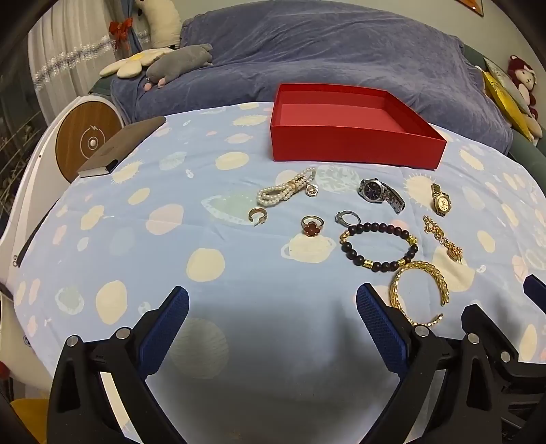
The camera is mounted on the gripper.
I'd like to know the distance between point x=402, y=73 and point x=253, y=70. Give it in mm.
764 mm
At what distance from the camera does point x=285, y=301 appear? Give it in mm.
147 mm
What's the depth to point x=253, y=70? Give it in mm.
751 mm
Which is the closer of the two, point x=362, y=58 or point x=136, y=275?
point x=136, y=275
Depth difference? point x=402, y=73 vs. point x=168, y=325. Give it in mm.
627 mm
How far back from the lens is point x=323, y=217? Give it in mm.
194 mm
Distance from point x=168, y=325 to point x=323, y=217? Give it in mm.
156 mm
